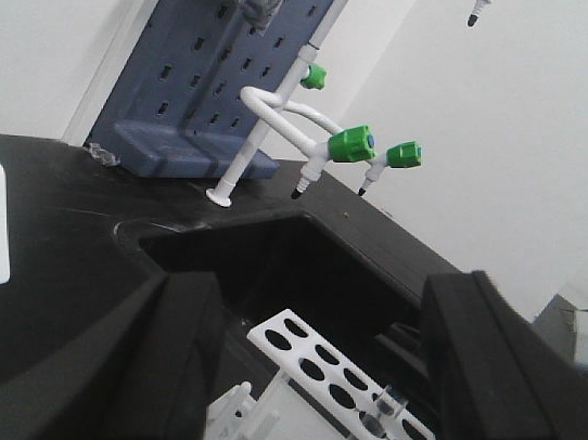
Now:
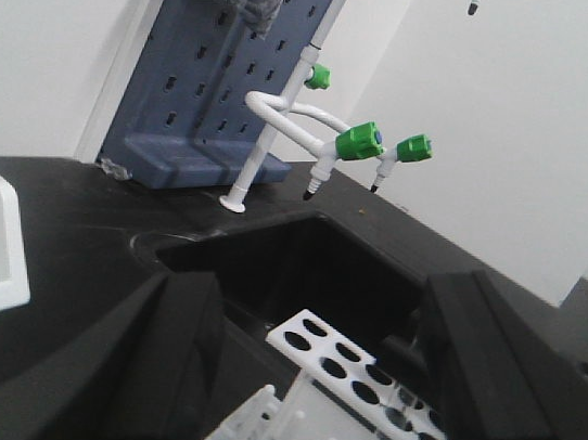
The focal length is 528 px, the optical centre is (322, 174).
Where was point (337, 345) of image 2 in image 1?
[317, 346]
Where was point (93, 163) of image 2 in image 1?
[81, 146]
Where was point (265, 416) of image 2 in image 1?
[238, 414]
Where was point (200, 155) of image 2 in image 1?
[190, 146]
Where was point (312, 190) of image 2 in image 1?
[301, 189]
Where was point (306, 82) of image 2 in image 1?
[302, 81]
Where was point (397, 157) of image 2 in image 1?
[387, 162]
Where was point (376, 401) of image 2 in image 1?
[352, 406]
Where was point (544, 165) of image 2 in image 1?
[529, 180]
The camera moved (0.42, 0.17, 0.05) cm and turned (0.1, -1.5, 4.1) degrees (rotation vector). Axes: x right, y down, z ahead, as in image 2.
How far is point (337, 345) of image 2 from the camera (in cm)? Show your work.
Same point in image 1: (317, 346)
Lens distortion: small
Corrected for the turn = (317, 346) rotated by (-0.1, 1.5, -4.1) degrees = (343, 347)
Disparity in x = 343 - 337 = 6 px, too small to triangulate
Depth ~ 42.9 cm
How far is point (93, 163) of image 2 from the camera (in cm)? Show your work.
Same point in image 1: (81, 146)
Lens distortion: small
Corrected for the turn = (81, 146) rotated by (-0.1, 1.5, -4.1) degrees = (96, 164)
Disparity in x = 96 - 93 = 3 px, too small to triangulate
Depth ~ 74.0 cm
